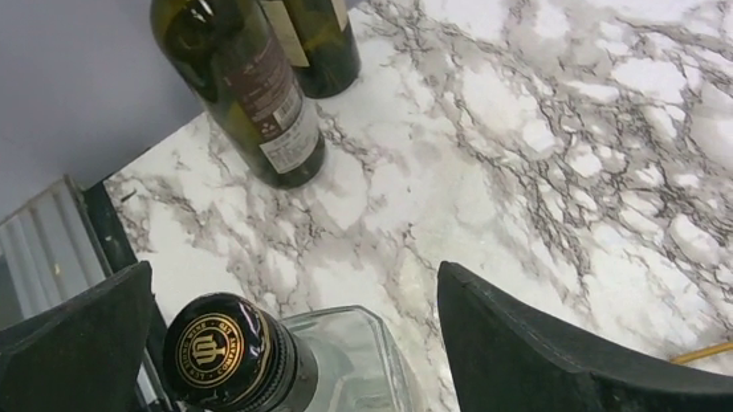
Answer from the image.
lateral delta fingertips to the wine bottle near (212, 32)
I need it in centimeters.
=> Left: 5.5 centimeters.
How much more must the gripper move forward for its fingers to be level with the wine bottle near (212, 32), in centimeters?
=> Approximately 20.8 centimeters.
